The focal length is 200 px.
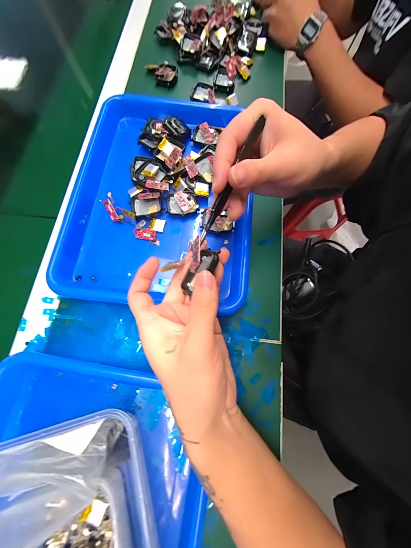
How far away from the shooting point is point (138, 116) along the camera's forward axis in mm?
340

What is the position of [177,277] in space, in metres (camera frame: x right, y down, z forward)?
(-0.028, 0.004, 0.196)

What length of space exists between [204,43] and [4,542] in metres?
0.675

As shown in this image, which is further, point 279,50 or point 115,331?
point 279,50

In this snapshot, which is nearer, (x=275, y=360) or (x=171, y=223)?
(x=275, y=360)

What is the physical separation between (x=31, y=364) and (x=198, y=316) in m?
0.216

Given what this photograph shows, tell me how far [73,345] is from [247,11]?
70.4cm

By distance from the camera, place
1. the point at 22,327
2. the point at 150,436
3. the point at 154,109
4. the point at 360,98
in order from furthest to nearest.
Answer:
the point at 360,98, the point at 154,109, the point at 22,327, the point at 150,436

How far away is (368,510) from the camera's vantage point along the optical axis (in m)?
0.203

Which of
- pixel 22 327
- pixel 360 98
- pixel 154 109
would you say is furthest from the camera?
pixel 360 98

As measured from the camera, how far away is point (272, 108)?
166mm

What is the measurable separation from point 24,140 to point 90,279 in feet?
3.637

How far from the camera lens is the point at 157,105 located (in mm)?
330

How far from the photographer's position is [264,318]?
267mm

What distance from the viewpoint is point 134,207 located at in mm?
293

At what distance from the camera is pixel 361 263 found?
1.011 ft

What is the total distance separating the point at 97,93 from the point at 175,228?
1039 millimetres

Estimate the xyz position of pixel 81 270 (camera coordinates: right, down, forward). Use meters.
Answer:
(-0.169, -0.004, 0.271)

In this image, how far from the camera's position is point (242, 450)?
158 mm

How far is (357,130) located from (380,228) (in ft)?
0.440

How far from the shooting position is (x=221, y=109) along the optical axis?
32.3cm

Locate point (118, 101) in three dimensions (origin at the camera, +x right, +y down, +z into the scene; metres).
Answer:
(-0.139, -0.277, 0.320)

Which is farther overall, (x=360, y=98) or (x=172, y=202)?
(x=360, y=98)
